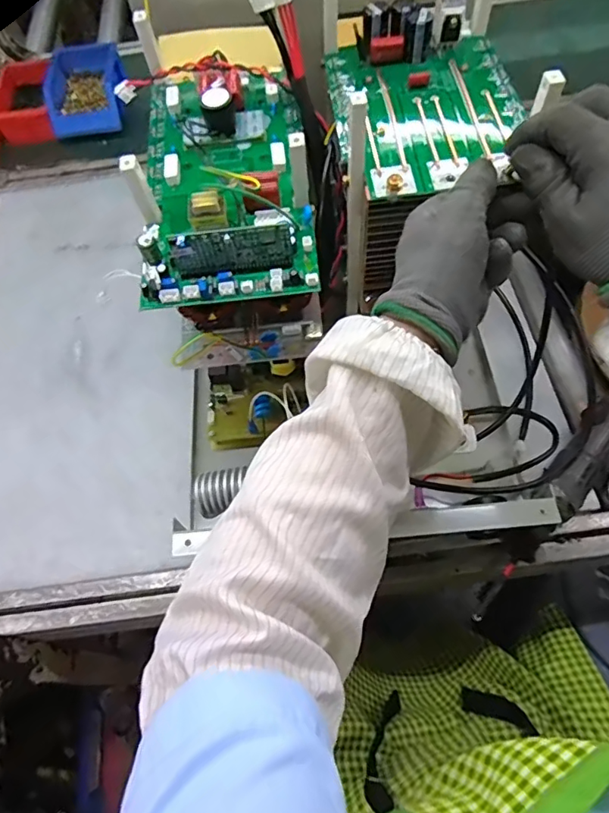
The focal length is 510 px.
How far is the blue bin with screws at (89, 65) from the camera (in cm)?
81.8
